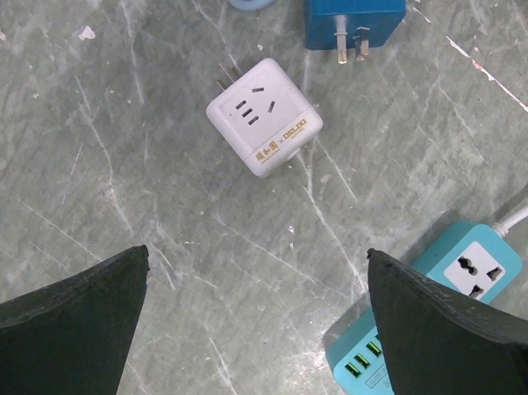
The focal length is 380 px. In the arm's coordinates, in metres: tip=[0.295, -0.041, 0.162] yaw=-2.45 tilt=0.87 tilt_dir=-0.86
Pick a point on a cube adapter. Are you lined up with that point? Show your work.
Cube adapter: at (265, 116)
Spot straight below the gripper: (270, 231)
Error right in the picture ≈ -0.002 m
Error up in the picture ≈ 0.077 m
Picture right, in the arm's axes = (cos(yaw), sin(yaw)) = (cos(-2.45), sin(-2.45)) = (-0.770, -0.638)
Picture up, in the arm's axes = (-sin(yaw), cos(yaw)) = (0.638, -0.770)
Move = error right × picture right + error up × picture up = -0.002 × (-0.770, -0.638) + 0.077 × (0.638, -0.770) = (0.051, -0.058) m
Target = tip + move = (0.295, -0.041) + (0.051, -0.058) = (0.346, -0.099) m
Length of the move = √(0.051² + (-0.058)²) = 0.077 m
Lined up (within 0.02 m)? 0.077 ≥ 0.02, so no
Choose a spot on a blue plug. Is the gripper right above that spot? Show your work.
Blue plug: at (353, 21)
Spot straight below the gripper: (270, 231)
Error right in the picture ≈ 0.054 m
Error up in the picture ≈ 0.141 m
Picture right, in the arm's axes = (cos(yaw), sin(yaw)) = (cos(-2.45), sin(-2.45)) = (-0.770, -0.638)
Picture up, in the arm's axes = (-sin(yaw), cos(yaw)) = (0.638, -0.770)
Move = error right × picture right + error up × picture up = 0.054 × (-0.770, -0.638) + 0.141 × (0.638, -0.770) = (0.048, -0.143) m
Target = tip + move = (0.295, -0.041) + (0.048, -0.143) = (0.343, -0.184) m
Length of the move = √(0.048² + (-0.143)²) = 0.151 m
Lined up (within 0.02 m)? 0.151 ≥ 0.02, so no
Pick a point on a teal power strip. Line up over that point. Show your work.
Teal power strip: at (452, 252)
Spot straight below the gripper: (270, 231)
Error right in the picture ≈ 0.132 m
Error up in the picture ≈ -0.012 m
Picture right, in the arm's axes = (cos(yaw), sin(yaw)) = (cos(-2.45), sin(-2.45)) = (-0.770, -0.638)
Picture up, in the arm's axes = (-sin(yaw), cos(yaw)) = (0.638, -0.770)
Move = error right × picture right + error up × picture up = 0.132 × (-0.770, -0.638) + (-0.012) × (0.638, -0.770) = (-0.109, -0.075) m
Target = tip + move = (0.295, -0.041) + (-0.109, -0.075) = (0.186, -0.116) m
Length of the move = √((-0.109)² + (-0.075)²) = 0.132 m
Lined up before moving (within 0.02 m)? 0.132 ≥ 0.02, so no
